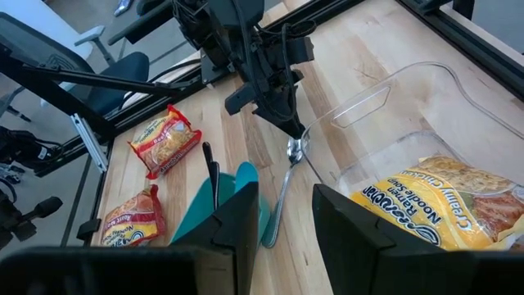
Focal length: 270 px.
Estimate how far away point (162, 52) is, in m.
2.588
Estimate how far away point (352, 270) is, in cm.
6.9
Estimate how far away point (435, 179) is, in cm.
25.0
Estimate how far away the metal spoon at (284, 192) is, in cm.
39.8
